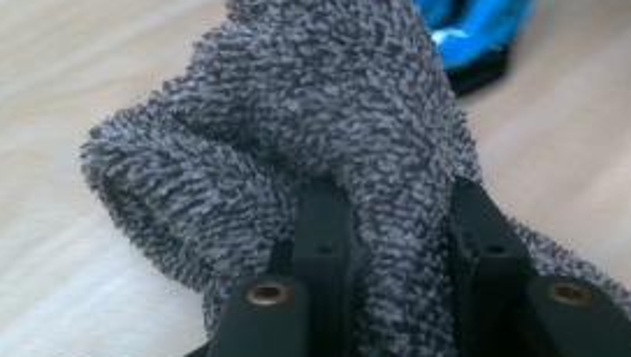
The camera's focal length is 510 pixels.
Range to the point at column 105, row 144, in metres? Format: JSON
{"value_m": 0.085}
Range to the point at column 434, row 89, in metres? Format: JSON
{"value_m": 0.090}
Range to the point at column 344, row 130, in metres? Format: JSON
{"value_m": 0.083}
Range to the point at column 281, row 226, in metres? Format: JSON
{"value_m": 0.086}
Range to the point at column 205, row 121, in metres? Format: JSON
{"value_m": 0.088}
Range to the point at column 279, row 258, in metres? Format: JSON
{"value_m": 0.079}
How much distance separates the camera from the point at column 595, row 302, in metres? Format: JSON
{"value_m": 0.063}
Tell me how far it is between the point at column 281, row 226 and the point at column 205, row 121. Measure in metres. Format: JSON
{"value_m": 0.022}
